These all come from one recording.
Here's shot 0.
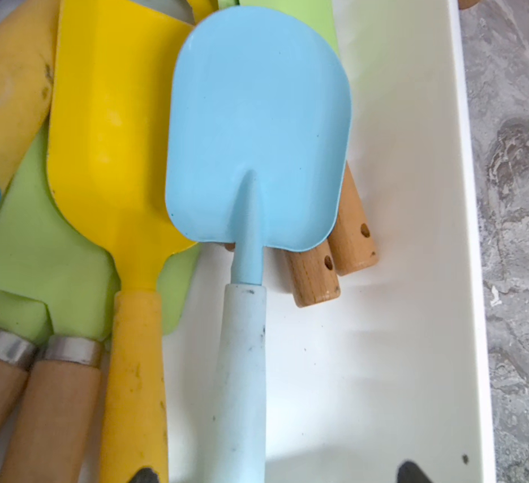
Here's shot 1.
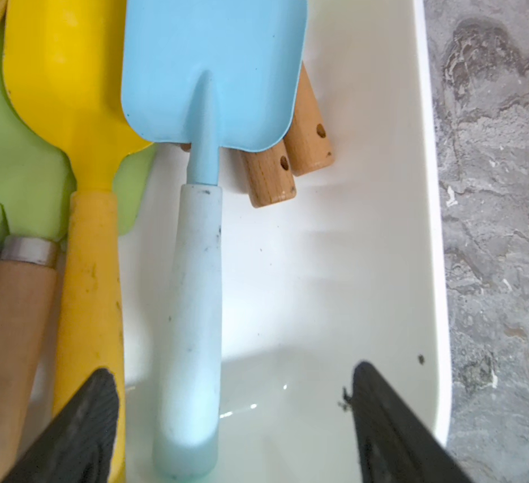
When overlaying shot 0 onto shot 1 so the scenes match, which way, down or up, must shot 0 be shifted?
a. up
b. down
a. up
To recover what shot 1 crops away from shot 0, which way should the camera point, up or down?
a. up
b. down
a. up
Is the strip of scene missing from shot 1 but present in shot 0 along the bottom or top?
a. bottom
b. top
b. top
